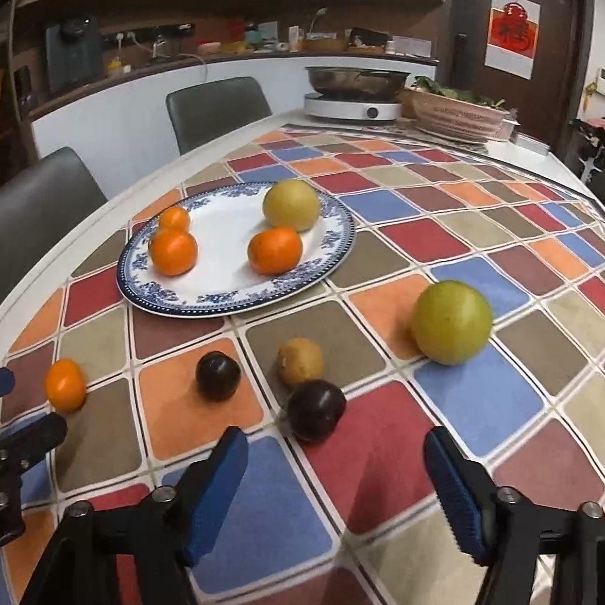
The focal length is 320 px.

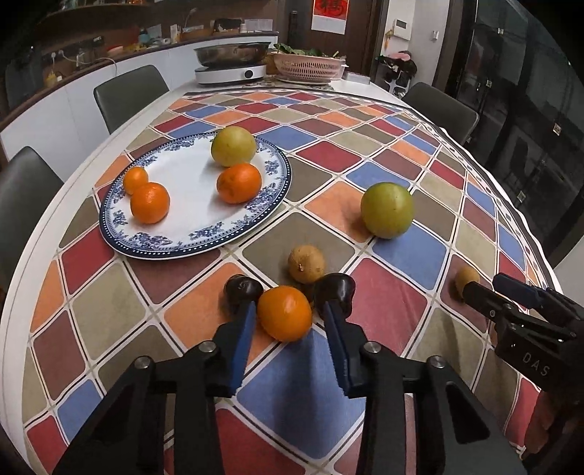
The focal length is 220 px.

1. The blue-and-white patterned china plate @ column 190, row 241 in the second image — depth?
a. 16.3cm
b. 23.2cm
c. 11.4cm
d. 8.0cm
a
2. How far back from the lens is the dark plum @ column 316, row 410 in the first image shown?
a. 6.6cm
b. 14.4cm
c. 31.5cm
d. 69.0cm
b
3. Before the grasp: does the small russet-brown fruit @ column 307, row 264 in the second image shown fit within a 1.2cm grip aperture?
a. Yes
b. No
b
